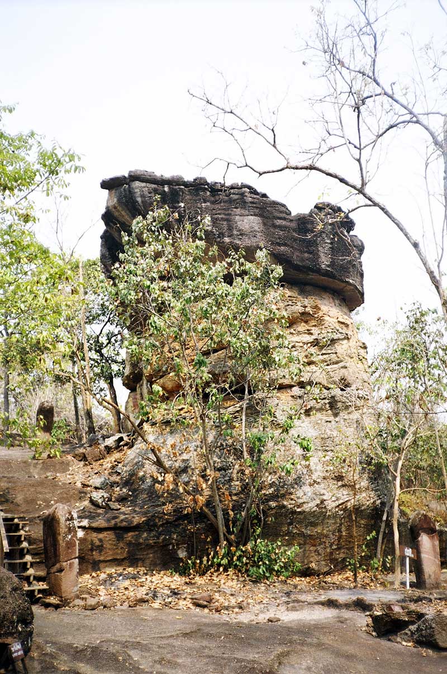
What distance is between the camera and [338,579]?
44.4 ft

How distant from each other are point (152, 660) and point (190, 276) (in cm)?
860

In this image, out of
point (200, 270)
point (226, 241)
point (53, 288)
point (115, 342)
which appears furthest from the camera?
point (115, 342)

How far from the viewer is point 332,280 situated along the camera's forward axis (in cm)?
1920

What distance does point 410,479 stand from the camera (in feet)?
60.6

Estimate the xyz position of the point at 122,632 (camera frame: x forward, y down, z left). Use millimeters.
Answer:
(8070, 4369, 1489)

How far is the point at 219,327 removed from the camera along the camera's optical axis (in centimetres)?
1343

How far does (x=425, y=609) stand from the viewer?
8.85m

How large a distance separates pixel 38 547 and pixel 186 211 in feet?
35.9

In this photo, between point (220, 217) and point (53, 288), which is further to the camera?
point (220, 217)

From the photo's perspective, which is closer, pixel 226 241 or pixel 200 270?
pixel 200 270

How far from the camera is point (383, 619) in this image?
816cm

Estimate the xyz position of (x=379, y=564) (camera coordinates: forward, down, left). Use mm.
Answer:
(14266, 5929, -4062)

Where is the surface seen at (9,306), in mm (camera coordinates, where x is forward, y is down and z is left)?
(9930, -553, 3893)

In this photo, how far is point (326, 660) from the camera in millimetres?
7121

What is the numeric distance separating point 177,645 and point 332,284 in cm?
1407

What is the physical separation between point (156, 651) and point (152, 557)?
5.84 metres

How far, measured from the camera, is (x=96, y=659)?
22.5 ft

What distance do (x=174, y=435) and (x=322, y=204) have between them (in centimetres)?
938

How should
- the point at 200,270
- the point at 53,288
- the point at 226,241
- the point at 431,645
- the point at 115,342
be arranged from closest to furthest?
the point at 431,645 < the point at 53,288 < the point at 200,270 < the point at 226,241 < the point at 115,342

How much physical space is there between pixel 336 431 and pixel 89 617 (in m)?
8.98

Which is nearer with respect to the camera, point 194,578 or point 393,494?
point 194,578

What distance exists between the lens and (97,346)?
23875 mm
